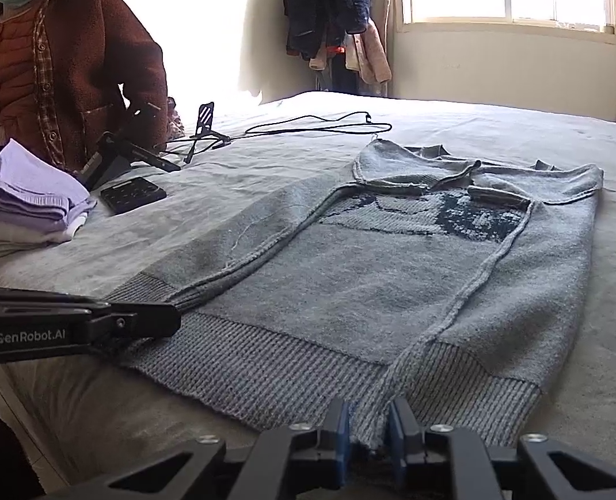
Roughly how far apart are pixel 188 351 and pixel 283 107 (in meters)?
1.524

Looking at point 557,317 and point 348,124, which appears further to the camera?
point 348,124

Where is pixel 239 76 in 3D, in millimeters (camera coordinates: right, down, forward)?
(-440, -1074, 2481)

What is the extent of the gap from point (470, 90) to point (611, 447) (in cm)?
277.0

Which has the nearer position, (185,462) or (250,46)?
(185,462)

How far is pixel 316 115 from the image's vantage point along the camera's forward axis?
129.5cm

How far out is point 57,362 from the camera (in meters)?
0.236

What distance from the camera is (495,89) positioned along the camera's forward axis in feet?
7.839

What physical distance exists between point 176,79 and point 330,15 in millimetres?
1041

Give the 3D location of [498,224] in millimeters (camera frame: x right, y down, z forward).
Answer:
(161, -25, 340)

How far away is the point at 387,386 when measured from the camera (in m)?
0.173

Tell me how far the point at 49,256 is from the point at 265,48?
2.544 metres

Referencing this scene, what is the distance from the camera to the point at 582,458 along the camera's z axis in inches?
2.48

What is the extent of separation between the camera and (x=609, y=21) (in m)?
1.812

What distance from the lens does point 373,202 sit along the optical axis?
0.423m

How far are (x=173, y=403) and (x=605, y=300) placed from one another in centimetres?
26.0

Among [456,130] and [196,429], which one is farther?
[456,130]

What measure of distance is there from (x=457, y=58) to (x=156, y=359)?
2.809 meters

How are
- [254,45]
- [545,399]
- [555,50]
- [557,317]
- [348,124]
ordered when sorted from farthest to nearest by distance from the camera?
1. [254,45]
2. [555,50]
3. [348,124]
4. [557,317]
5. [545,399]

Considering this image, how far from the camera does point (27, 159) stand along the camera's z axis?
52.1cm

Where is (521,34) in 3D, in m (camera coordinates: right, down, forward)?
(1.254, -1.389, 2.175)

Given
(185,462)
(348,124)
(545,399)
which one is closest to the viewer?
(185,462)

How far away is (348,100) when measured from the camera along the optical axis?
167.4cm
